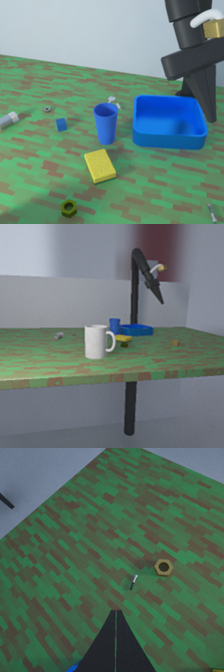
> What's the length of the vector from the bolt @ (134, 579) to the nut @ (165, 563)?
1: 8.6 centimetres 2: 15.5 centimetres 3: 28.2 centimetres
1
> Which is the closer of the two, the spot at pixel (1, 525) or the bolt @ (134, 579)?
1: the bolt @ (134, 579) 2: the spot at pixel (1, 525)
1
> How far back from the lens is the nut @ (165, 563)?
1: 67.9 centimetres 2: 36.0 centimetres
2
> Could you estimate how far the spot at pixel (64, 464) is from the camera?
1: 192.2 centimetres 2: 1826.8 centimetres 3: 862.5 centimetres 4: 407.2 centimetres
1
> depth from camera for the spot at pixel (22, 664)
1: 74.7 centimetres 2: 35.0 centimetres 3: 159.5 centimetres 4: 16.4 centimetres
2
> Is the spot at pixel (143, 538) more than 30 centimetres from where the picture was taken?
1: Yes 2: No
1
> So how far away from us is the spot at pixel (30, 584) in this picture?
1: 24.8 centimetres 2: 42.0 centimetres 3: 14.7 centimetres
2
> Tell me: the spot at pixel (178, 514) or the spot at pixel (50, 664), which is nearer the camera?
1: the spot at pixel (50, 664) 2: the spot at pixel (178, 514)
1
